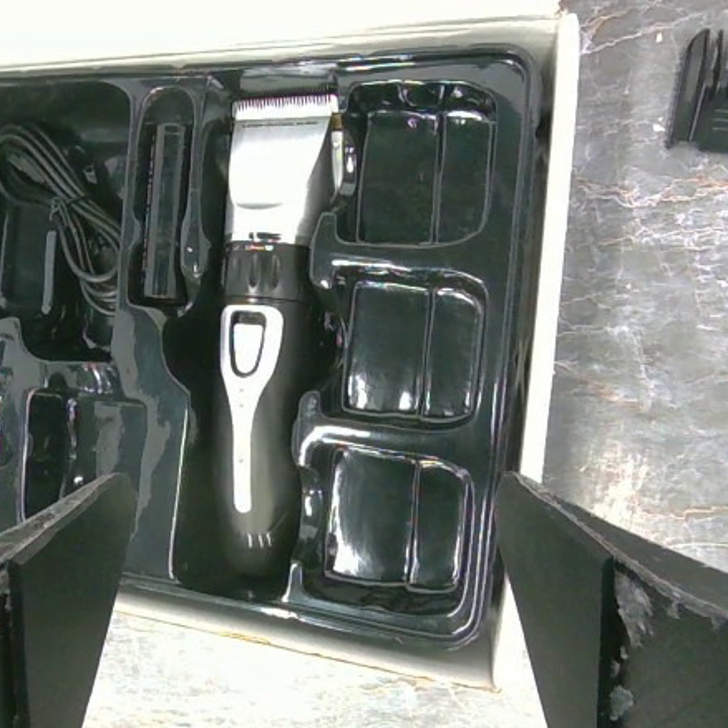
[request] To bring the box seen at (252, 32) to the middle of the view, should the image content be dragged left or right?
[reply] right
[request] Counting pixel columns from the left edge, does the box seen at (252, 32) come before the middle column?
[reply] yes
